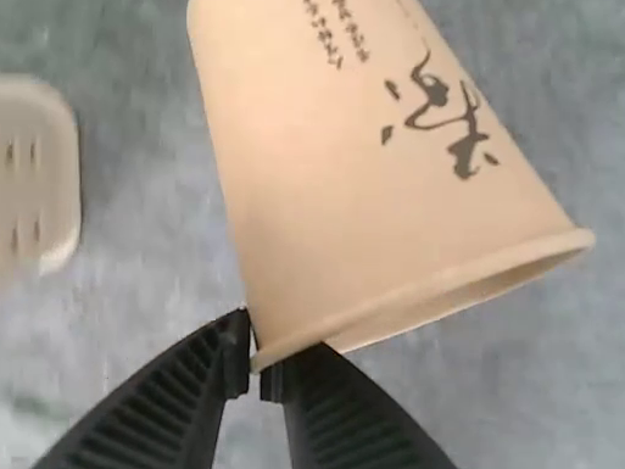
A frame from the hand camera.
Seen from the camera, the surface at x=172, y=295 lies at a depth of 22 cm.
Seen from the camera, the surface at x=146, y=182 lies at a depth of 21 cm.
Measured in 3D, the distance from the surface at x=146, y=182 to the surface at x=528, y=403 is 19 cm.
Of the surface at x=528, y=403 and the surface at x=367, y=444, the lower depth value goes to the surface at x=367, y=444.
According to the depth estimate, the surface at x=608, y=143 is 22 cm from the camera.
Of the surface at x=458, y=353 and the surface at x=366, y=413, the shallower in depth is the surface at x=366, y=413.
